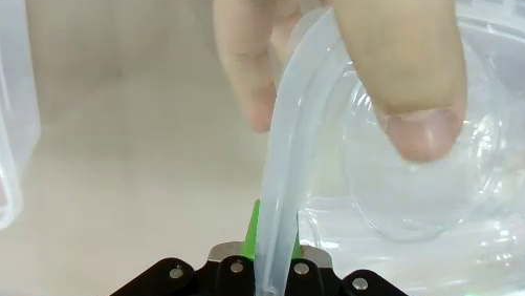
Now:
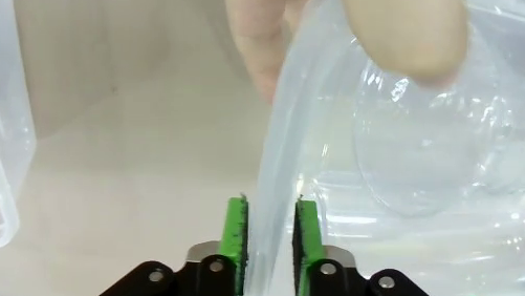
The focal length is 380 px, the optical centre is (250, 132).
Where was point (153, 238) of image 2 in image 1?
[154, 228]
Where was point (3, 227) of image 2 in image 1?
[6, 209]
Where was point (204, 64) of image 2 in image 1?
[207, 50]
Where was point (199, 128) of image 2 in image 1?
[201, 114]
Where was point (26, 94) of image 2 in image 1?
[32, 81]
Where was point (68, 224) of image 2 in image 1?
[69, 214]
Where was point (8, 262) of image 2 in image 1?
[8, 256]
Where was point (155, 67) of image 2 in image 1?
[160, 53]
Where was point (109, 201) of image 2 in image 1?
[111, 189]
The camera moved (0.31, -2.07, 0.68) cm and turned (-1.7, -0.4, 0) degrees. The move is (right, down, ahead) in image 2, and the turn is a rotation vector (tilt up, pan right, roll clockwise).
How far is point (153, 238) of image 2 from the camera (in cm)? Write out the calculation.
In image 1: (154, 228)
Lens distortion: too large to triangulate
Estimated depth ≈ 36.6 cm
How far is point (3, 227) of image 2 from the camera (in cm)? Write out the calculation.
In image 1: (6, 209)
Lens distortion: too large to triangulate
Estimated depth ≈ 22.0 cm
